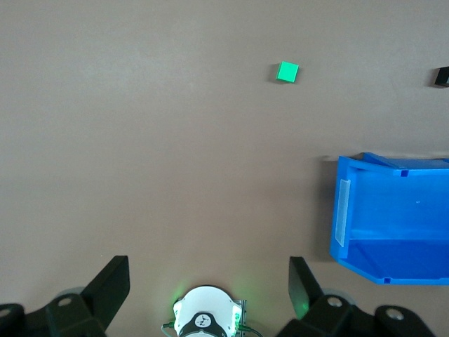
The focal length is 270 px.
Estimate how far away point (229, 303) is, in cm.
72.7
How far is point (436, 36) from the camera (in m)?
0.559
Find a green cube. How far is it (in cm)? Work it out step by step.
Pixel: (287, 71)
Edges: (278, 69), (296, 74)
Span in pixels = sqrt((296 - 278)^2 + (74 - 69)^2) = 19 px
Actual span: about 3.8 cm
Depth = focal length * actual span / span in pixels = 270 * 3.8 / 19 = 54.0 cm
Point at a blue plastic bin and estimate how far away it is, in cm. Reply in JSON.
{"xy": [390, 236], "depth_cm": 67.4}
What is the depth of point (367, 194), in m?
0.649
